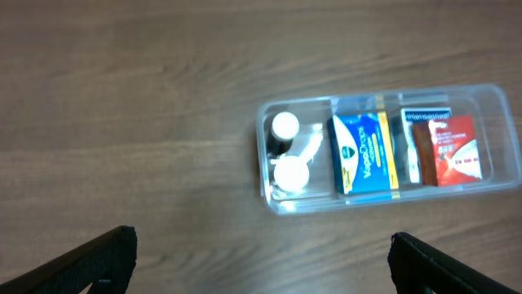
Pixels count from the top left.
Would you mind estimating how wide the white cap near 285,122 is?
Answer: approximately 3.0 centimetres
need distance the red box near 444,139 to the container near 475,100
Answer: approximately 7.4 centimetres
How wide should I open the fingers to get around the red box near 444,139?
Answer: approximately 7.4 centimetres
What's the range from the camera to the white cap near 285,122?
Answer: approximately 29.2 centimetres
